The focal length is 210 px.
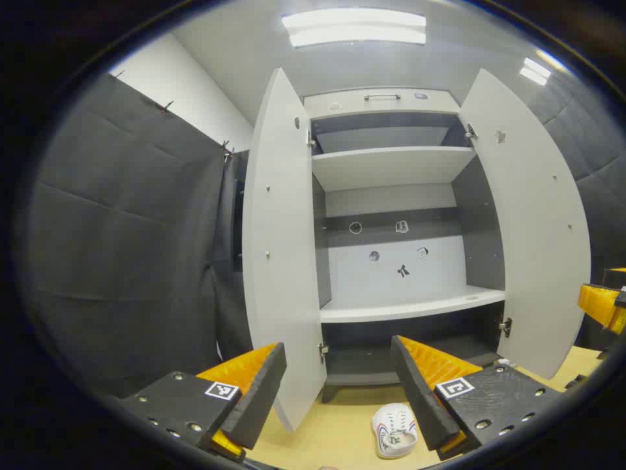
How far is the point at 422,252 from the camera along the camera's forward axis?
2.041ft

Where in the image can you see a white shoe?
(395, 429)

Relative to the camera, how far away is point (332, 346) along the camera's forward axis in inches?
24.07

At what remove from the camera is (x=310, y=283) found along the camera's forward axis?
401 millimetres

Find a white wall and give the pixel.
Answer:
(181,91)

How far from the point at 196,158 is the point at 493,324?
58.44 inches

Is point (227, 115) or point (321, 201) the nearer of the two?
point (321, 201)

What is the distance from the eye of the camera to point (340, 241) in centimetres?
68.4

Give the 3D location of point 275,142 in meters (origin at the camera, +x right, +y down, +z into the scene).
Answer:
(-0.065, -0.170, 0.306)

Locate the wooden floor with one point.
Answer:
(338, 431)

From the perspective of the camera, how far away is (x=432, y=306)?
1.215 ft

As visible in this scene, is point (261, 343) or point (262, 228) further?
point (262, 228)

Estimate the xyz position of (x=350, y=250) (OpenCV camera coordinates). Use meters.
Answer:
(0.122, 0.060, 0.671)

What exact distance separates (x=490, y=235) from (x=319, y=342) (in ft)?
1.72

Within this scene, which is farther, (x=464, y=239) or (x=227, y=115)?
(x=227, y=115)

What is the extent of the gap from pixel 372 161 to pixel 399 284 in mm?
448

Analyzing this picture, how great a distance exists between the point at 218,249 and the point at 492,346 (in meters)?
1.06

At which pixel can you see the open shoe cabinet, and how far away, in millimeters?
(393,215), 661 millimeters

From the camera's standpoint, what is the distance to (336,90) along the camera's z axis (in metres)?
0.59

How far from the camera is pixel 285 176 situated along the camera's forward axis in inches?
13.51

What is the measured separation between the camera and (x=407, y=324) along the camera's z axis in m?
0.59
